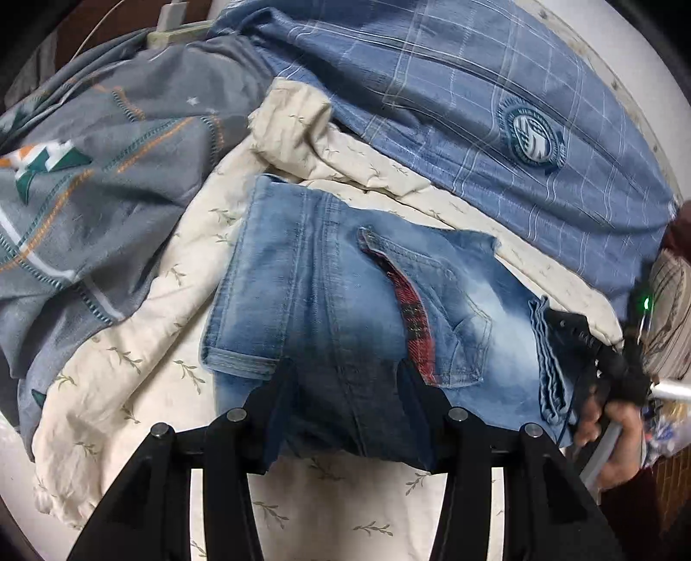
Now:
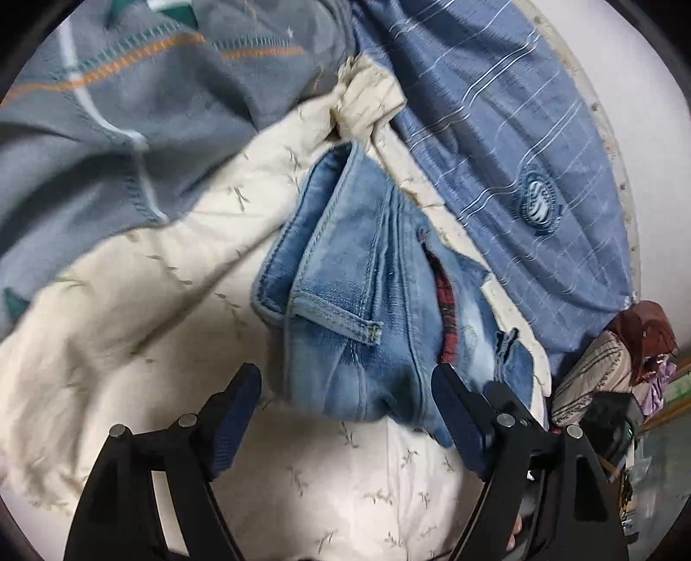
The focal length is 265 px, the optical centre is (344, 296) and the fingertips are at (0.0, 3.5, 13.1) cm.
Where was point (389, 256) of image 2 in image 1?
[309, 281]
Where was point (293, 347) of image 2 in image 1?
[218, 397]
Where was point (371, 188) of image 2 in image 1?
[282, 219]
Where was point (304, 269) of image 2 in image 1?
[222, 326]
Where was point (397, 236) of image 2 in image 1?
[320, 255]
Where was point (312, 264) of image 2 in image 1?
[228, 320]
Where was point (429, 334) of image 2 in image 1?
[372, 351]
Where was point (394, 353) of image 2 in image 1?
[319, 384]
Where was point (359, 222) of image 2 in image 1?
[272, 260]
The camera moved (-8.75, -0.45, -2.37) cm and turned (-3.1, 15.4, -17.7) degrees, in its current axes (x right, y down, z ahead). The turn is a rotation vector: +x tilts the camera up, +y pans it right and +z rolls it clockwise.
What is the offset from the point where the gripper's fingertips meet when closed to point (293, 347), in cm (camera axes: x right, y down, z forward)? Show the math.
In image 1: (218, 397)
Lens distortion: too large to triangulate
Estimated depth ≈ 12.2 cm
Right of the camera = (x − centre x) × depth ÷ focal length = (293 − 344) × 12.2 ÷ 265 = -2.3 cm
Down from the camera = (y − centre y) × depth ÷ focal length = (347 − 296) × 12.2 ÷ 265 = 2.3 cm
Offset = (right, down, depth) − fingertips = (-2.3, 2.3, 12.2) − (0.0, 3.5, 13.1) = (-2.3, -1.2, -0.9) cm
Is that point where the fingertips would close? maybe
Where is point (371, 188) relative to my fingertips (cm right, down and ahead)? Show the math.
In image 1: (282, 219)
Lens distortion: small
Without the rotation = (282, 219) rotated by (3.1, -15.4, 17.7) degrees = (232, 166)
Shift in x = 232 − 371 = -139 px
Pixels from centre = 232 − 344 = -112 px
Depth = (focal length × move right − pixels from centre × move ahead) ÷ shift = (265 × (-8.75) − (-112) × (-2.37)) ÷ (-139) = (-2318.75 − 265.44) ÷ (-139) = -2584.19 ÷ (-139) = 18.6 cm
Right of the camera ≈ 2.0 cm
Down from the camera ≈ -8.0 cm
Offset = (right, down, depth) − fingertips = (2.0, -8.0, 18.6) − (0.0, 3.5, 13.1) = (2.0, -11.5, 5.5) cm
Is that point where the fingertips would close? no
